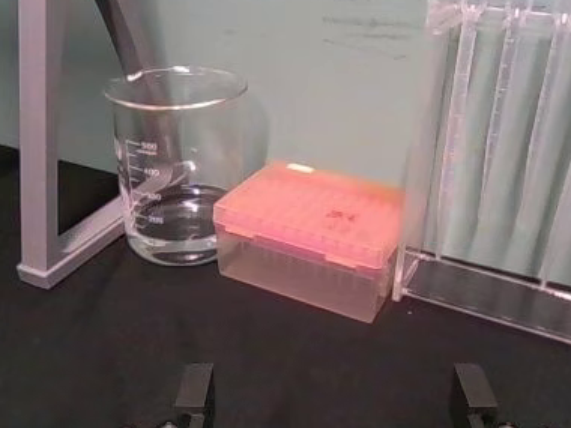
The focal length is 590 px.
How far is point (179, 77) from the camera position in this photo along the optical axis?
16.74 inches

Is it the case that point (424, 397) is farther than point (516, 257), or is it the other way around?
point (516, 257)

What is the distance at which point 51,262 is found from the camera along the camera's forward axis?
38.9 cm

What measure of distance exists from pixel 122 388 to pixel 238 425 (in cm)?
6.7

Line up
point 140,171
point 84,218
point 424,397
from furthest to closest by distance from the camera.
point 84,218 > point 140,171 > point 424,397

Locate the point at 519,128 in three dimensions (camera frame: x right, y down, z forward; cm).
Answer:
(14.7, -5.4, 36.4)

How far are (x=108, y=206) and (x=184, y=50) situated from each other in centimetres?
13.3

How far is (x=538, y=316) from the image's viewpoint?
1.202 feet

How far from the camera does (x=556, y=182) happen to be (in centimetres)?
36.9

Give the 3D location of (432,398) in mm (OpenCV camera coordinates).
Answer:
(77, 97, 310)

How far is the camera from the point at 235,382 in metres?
0.320

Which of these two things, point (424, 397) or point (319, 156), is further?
point (319, 156)

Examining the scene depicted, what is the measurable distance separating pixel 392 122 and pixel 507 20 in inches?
4.59

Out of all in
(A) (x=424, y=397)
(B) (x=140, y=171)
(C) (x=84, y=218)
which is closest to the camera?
(A) (x=424, y=397)

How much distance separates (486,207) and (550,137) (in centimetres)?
6.4

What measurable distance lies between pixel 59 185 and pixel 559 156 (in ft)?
1.310

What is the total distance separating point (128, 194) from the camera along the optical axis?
1.306ft

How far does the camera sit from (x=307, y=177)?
0.418 metres

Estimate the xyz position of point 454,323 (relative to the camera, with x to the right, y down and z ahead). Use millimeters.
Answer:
(104, 67, 362)

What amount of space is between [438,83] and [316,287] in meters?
0.149

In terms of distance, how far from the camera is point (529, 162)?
1.211ft

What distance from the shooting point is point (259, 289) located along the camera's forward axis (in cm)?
39.2
